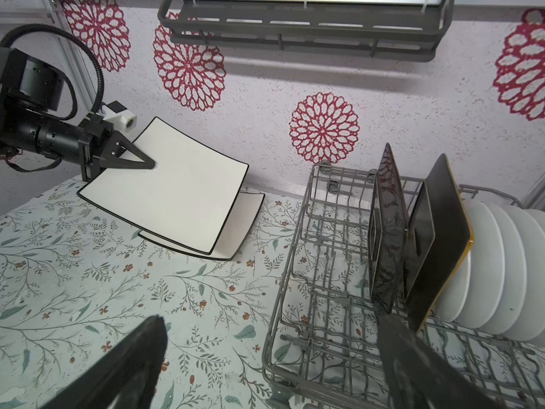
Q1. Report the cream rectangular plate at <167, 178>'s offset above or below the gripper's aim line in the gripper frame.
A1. Down 7.6 centimeters.

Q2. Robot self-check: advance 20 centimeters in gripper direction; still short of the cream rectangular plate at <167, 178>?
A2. Yes.

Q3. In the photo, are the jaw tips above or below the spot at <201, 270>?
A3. Below.

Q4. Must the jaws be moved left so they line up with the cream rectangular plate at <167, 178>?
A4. Yes.

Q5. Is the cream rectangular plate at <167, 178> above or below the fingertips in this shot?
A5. Above.

